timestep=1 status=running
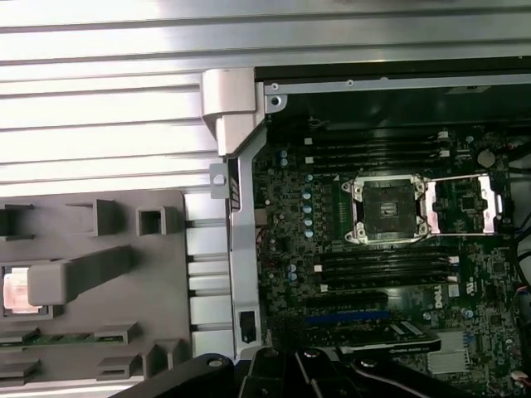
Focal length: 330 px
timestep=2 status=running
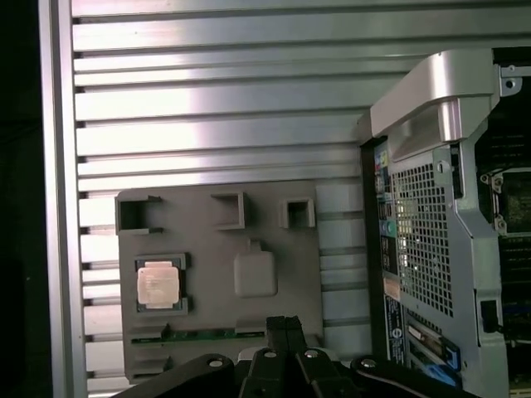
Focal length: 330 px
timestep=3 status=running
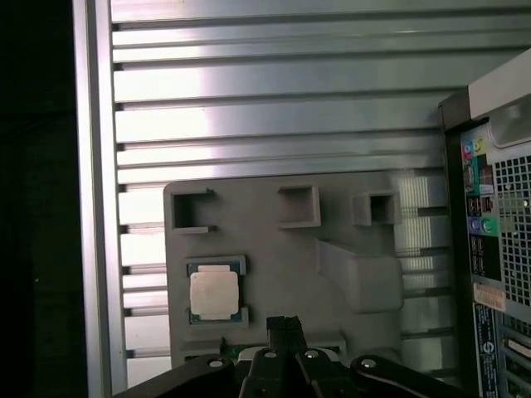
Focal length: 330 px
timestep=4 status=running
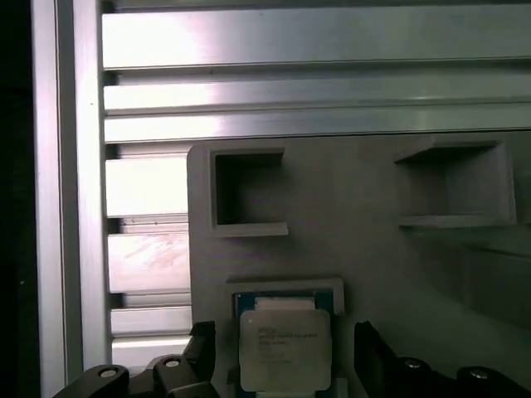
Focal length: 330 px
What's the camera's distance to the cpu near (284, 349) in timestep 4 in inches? 6.0 inches
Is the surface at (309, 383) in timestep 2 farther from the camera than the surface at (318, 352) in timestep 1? no
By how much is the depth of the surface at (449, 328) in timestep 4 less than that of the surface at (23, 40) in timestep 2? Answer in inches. 40.9 inches
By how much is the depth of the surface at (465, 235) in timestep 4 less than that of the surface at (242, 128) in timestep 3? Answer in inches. 5.9 inches
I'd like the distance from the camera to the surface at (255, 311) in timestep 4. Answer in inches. 6.0 inches
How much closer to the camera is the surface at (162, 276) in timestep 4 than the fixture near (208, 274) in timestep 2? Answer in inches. 7.3 inches
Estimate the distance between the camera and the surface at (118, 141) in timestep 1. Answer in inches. 15.0 inches
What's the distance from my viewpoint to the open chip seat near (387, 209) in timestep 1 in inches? 14.3 inches
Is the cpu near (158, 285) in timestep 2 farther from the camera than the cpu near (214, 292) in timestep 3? yes
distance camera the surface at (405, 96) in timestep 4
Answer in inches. 7.1 inches
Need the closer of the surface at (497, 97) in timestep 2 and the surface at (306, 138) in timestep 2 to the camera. the surface at (497, 97) in timestep 2
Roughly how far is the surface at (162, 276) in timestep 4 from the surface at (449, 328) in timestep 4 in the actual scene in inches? 6.0 inches
